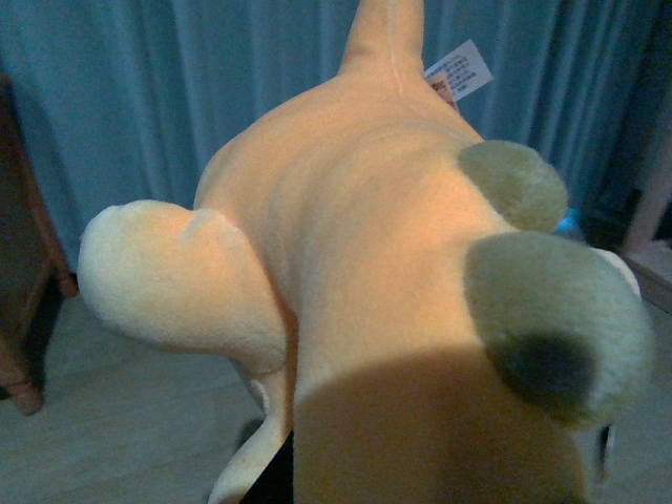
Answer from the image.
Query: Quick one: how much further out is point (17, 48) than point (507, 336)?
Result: about 28.3 inches
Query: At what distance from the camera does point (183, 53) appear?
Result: about 33.2 inches
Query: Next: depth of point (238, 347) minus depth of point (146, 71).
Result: about -28.8 inches
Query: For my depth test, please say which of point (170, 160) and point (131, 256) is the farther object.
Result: point (170, 160)
